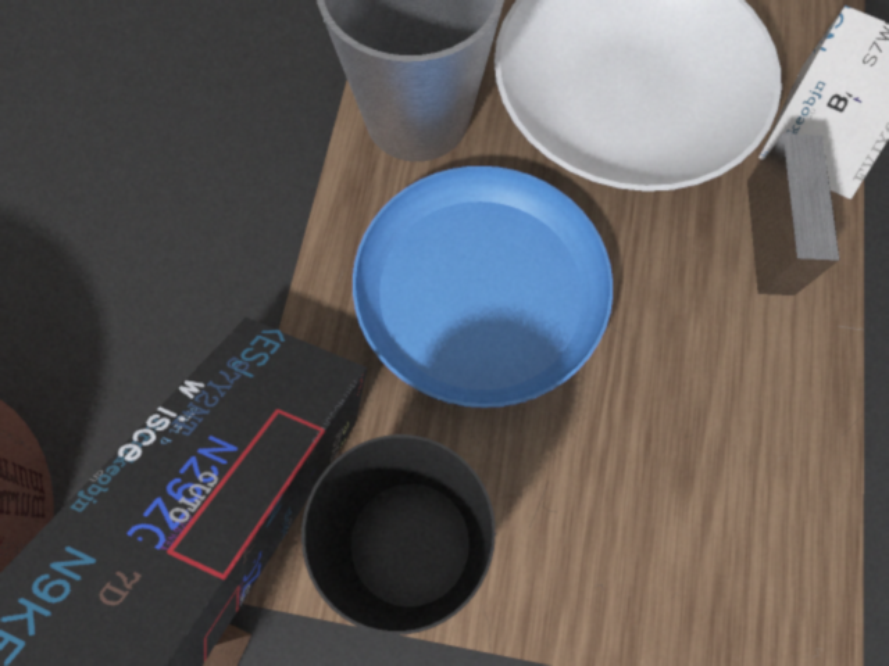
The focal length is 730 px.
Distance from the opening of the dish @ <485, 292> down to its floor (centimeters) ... 1.6 centimetres
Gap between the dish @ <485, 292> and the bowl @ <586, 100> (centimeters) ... 1.1 centimetres
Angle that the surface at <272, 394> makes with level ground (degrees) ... 31°
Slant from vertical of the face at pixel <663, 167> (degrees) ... 58°
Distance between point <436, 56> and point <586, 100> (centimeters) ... 13.8 centimetres
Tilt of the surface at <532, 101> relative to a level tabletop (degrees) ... 34°
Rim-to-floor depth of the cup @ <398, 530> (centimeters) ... 9.8 centimetres
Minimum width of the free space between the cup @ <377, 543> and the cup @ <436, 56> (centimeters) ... 16.2 centimetres
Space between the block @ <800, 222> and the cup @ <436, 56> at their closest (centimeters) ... 15.3 centimetres
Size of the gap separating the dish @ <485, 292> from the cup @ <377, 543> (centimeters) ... 3.7 centimetres
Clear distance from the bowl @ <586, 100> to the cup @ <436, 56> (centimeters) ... 1.0 centimetres
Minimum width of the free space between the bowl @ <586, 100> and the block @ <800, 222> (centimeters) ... 0.7 centimetres
